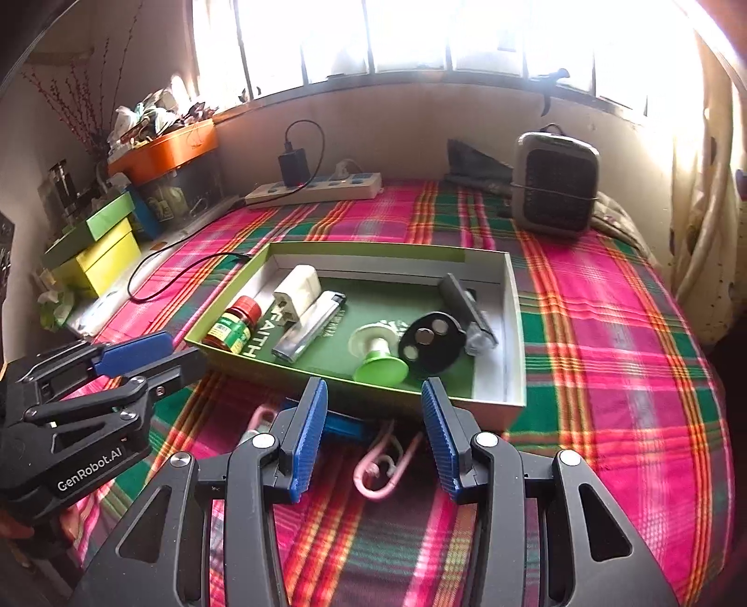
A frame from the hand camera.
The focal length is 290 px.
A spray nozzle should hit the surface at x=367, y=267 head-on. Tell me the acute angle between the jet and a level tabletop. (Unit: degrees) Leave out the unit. 16
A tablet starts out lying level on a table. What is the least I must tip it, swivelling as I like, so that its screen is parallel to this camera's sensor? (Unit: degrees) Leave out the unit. 49
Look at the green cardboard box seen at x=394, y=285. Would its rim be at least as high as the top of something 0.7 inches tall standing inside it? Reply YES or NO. YES
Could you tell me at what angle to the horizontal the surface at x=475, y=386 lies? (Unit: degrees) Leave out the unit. 1
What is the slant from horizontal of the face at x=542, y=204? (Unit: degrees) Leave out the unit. 86
